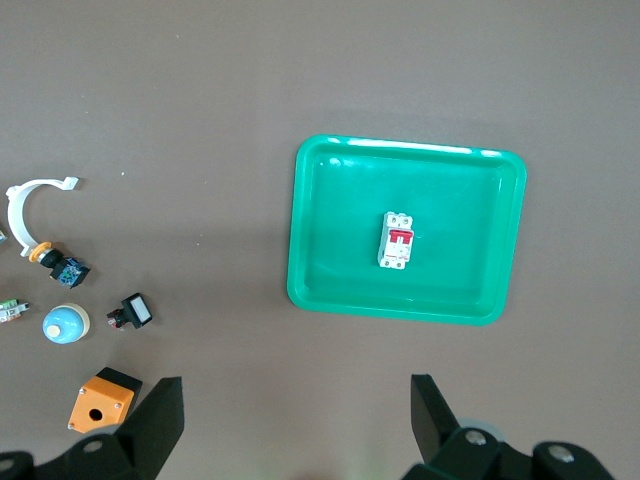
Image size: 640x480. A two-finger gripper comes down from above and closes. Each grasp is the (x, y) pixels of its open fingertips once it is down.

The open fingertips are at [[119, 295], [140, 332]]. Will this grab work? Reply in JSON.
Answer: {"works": true}

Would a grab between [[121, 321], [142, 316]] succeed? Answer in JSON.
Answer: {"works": false, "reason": "too_narrow"}

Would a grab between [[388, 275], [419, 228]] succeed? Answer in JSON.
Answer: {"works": true}

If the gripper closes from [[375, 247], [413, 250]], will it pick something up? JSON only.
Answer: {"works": true}

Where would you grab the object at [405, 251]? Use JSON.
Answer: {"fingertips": [[376, 238], [415, 243]]}

